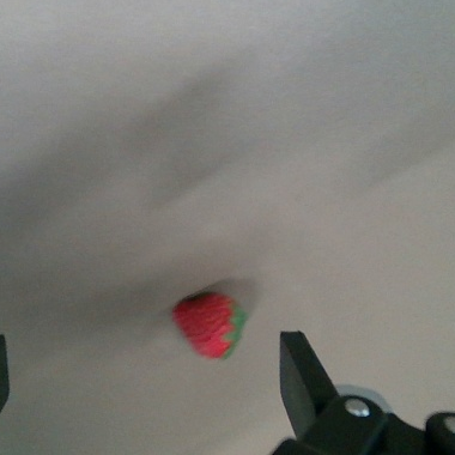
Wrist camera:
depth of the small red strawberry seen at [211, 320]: 23.4 centimetres
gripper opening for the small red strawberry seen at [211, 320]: 3.4 centimetres
